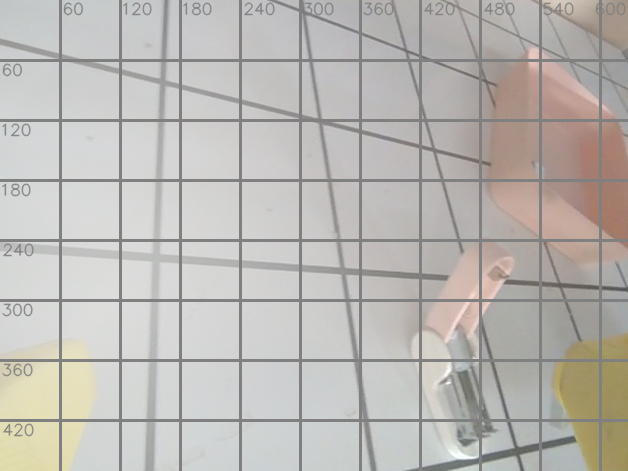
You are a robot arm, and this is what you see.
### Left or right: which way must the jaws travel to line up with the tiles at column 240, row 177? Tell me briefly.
The tiles at column 240, row 177 is positioned to the gripper's left.

